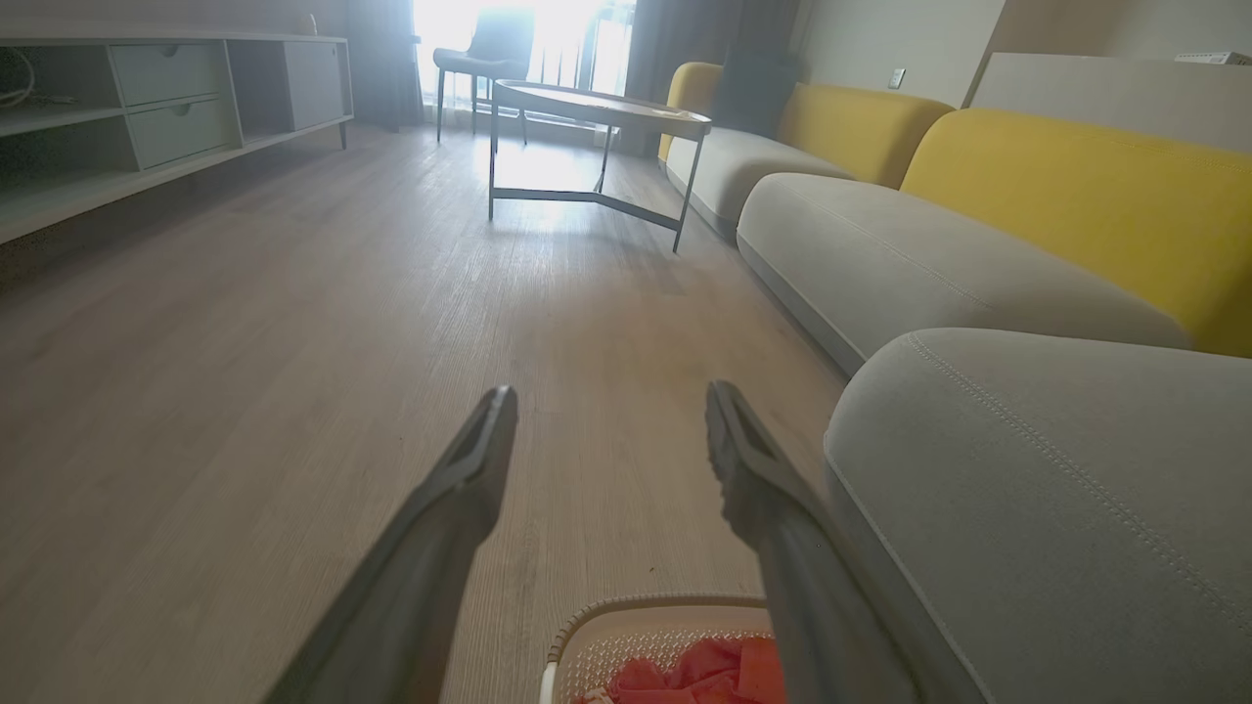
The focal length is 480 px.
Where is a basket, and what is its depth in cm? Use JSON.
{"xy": [632, 627], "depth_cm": 44.4}
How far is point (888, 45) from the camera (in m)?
2.429
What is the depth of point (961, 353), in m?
0.575
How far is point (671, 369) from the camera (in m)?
1.087
